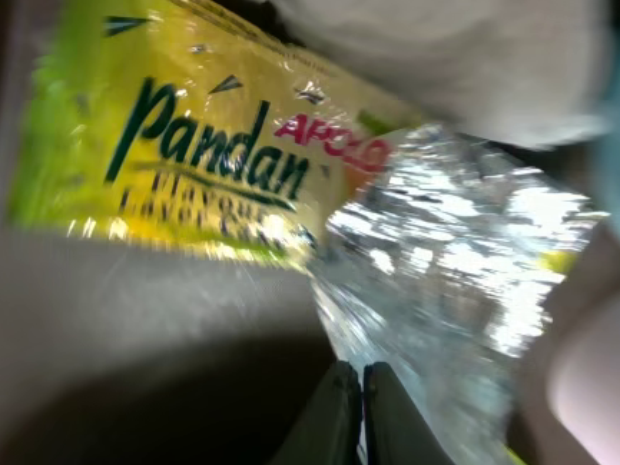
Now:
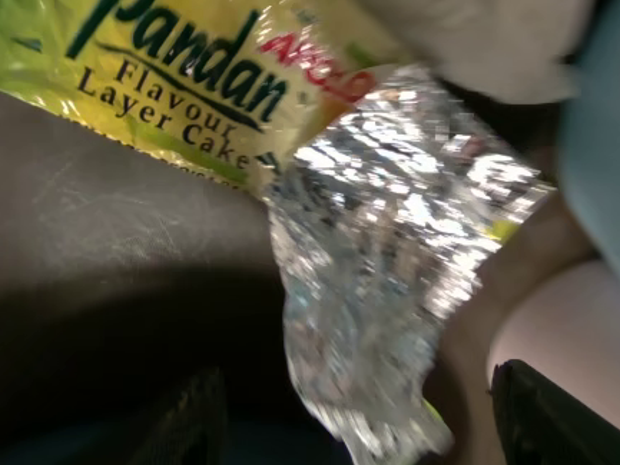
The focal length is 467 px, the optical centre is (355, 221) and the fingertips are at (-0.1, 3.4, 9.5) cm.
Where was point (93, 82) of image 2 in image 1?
[133, 198]
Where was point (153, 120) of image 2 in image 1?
[191, 218]
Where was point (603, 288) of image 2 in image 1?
out of view
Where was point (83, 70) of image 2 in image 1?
[122, 190]
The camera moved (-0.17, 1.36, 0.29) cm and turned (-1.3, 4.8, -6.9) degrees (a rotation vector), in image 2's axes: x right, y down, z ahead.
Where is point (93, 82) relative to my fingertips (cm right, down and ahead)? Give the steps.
Same point in image 1: (133, 198)
Lens distortion: small
Corrected for the turn = (133, 198) rotated by (1.3, -4.8, 6.9) degrees = (88, 156)
Disparity in y = 156 - 82 = 74 px
Pixels from centre = 156 - 221 = -65 px
Depth = (focal length × move down - pixels from centre × move ahead) / disparity = (467 × 1.36 - (-65) × 0.29) / 74 = (635.12 - (-18.85)) / 74 = 653.97 / 74 = 8.8 cm
Right of the camera = (x - centre x) × depth / focal length = (93 - 355) × 8.8 / 467 = -4.9 cm
Down from the camera = (y - centre y) × depth / focal length = (82 - 221) × 8.8 / 467 = -2.6 cm
From the fingertips = (right, down, depth) - fingertips = (-4.9, -2.6, 8.8) - (-0.1, 3.4, 9.5) = (-4.8, -6.0, -0.7) cm
Would closing now pinch that exact spot? no
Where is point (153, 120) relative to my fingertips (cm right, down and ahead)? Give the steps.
Same point in image 1: (191, 218)
Lens distortion: small
Corrected for the turn = (191, 218) rotated by (1.3, -4.8, 6.9) degrees = (148, 184)
Disparity in y = 184 - 120 = 64 px
Pixels from centre = 184 - 221 = -37 px
Depth = (focal length × move down - pixels from centre × move ahead) / disparity = (467 × 1.36 - (-37) × 0.29) / 64 = (635.12 - (-10.73)) / 64 = 645.85 / 64 = 10.1 cm
Right of the camera = (x - centre x) × depth / focal length = (153 - 355) × 10.1 / 467 = -4.4 cm
Down from the camera = (y - centre y) × depth / focal length = (120 - 221) × 10.1 / 467 = -2.2 cm
From the fingertips = (right, down, depth) - fingertips = (-4.4, -2.2, 10.1) - (-0.1, 3.4, 9.5) = (-4.3, -5.6, 0.6) cm
Would closing now pinch that exact spot? no
